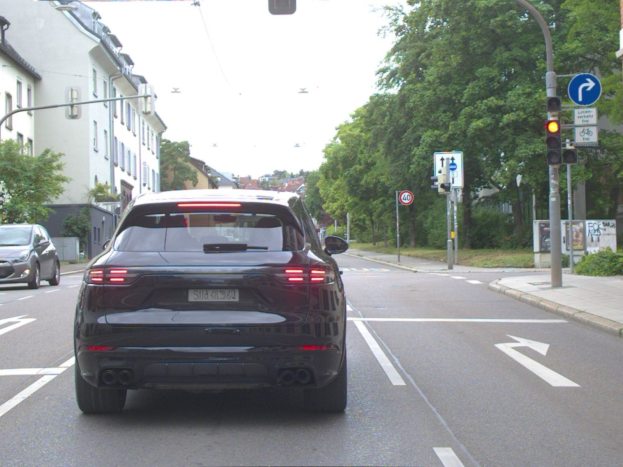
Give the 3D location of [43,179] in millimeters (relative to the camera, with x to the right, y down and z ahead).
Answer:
(-11574, -2301, 57488)

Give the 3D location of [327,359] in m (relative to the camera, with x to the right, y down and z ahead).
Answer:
(0.11, 0.84, 9.02)

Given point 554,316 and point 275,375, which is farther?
point 554,316

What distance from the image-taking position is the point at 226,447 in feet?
28.2

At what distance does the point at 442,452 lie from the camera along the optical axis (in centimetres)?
846

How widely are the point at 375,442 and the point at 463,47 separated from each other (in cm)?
4097

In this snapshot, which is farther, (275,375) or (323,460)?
(275,375)

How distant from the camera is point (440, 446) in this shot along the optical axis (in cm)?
862

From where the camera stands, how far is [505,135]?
4657cm

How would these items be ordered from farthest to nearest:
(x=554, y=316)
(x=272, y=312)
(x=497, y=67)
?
(x=497, y=67) > (x=554, y=316) > (x=272, y=312)

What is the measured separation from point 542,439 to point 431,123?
43284 millimetres

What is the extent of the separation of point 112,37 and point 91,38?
117 centimetres

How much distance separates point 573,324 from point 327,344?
10219 mm

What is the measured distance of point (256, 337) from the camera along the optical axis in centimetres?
893

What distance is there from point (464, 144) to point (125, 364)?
3991 cm

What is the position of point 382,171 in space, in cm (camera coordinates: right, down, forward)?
(366, -317, 6852)

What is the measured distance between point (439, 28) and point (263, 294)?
51.7 m

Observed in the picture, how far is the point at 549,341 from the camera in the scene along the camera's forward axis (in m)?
15.9

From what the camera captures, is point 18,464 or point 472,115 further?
point 472,115

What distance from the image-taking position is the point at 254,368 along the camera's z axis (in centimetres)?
888

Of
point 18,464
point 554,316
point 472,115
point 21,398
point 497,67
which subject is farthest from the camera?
point 472,115

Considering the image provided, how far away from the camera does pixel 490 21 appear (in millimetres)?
47450

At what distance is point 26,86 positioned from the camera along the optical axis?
67.7m
